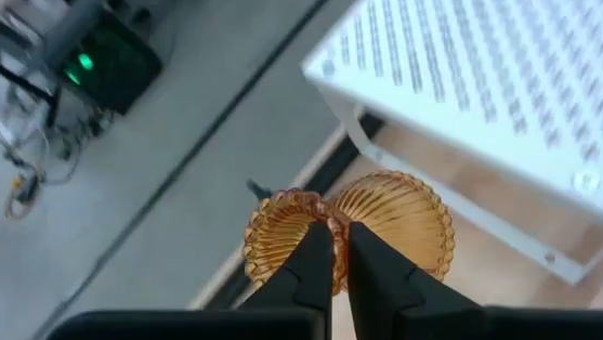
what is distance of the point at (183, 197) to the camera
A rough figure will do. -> 6 feet
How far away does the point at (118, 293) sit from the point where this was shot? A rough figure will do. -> 5 feet
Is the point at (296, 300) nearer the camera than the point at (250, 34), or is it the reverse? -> the point at (296, 300)
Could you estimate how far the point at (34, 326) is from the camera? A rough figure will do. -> 6 feet
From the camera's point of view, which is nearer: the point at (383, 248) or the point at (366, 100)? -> the point at (383, 248)
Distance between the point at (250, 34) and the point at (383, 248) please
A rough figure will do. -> 7 feet
